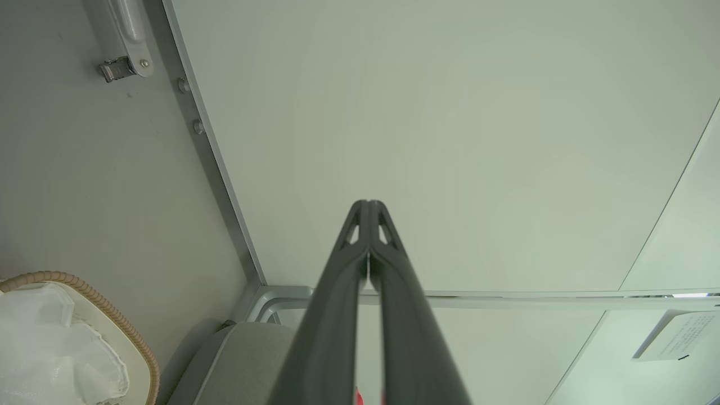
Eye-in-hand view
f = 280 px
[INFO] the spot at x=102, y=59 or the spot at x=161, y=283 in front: spot at x=102, y=59
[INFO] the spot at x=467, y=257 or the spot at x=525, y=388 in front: spot at x=467, y=257
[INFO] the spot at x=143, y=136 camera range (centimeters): 51
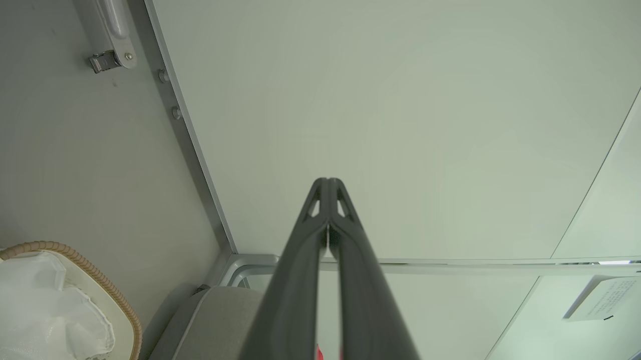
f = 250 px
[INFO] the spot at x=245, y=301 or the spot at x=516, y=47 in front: spot at x=516, y=47
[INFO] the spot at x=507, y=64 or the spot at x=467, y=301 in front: spot at x=507, y=64
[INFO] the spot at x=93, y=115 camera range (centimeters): 44
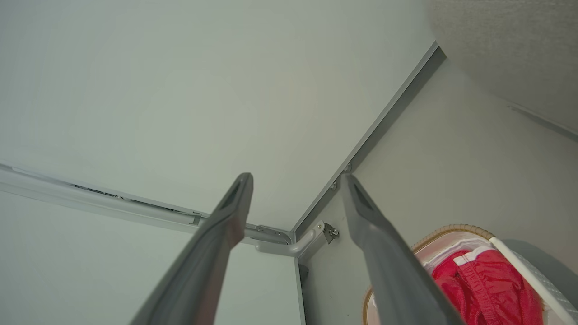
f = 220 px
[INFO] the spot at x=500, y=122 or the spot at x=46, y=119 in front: spot at x=500, y=122
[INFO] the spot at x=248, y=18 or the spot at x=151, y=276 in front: spot at x=248, y=18
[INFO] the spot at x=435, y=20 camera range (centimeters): 27
